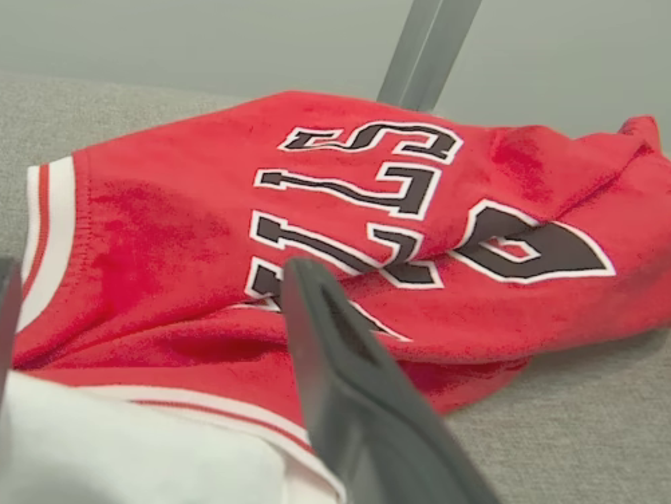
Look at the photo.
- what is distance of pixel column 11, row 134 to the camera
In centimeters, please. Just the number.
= 30.9
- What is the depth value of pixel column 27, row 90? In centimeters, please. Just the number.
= 36.4
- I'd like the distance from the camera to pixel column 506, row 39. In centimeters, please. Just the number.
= 83.0
